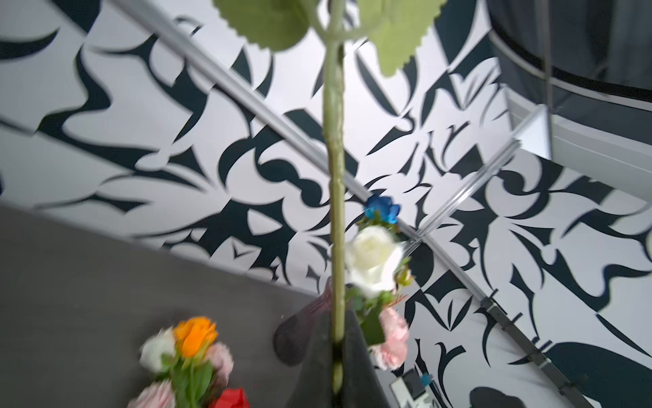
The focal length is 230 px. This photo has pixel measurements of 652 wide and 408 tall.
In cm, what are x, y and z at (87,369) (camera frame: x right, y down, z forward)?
(-35.5, 23.4, 32.8)

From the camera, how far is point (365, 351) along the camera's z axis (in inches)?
2.78

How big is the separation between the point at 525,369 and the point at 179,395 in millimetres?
836

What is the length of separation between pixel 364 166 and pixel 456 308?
1.876ft

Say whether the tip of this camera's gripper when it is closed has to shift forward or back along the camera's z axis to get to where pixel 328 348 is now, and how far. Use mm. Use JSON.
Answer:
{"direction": "back", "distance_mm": 23}

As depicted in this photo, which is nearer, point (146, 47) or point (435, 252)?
point (146, 47)

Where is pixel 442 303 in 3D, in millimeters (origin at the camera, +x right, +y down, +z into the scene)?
(393, 371, 832)

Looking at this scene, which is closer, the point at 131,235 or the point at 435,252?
the point at 131,235

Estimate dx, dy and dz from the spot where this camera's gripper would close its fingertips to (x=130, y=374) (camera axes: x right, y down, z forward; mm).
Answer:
(-317, 210, 261)

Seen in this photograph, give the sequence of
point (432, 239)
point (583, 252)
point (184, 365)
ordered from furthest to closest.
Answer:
point (432, 239) > point (583, 252) > point (184, 365)

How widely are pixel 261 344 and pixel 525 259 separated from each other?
2.717 ft

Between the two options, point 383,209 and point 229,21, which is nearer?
point 229,21

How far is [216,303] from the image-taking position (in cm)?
55.1

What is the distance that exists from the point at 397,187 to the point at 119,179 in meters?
0.74

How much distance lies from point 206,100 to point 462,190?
930 millimetres

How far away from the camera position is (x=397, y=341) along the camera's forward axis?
0.32 m

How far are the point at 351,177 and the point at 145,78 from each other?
494mm

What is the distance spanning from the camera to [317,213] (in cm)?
73.1

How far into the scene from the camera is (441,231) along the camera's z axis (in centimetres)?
94.8

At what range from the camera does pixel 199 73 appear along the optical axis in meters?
0.43

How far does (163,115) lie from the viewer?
0.45 metres

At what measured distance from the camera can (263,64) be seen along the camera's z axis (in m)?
0.46

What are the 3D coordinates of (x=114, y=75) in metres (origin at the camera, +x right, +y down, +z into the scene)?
(-0.378, -0.192, 0.390)

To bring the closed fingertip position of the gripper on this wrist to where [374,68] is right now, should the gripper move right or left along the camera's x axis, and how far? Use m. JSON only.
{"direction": "right", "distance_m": 0.096}

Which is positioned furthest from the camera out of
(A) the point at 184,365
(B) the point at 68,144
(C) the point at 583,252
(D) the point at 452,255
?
(D) the point at 452,255

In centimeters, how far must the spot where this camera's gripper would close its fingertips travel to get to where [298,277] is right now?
80.0

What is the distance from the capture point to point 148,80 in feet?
1.34
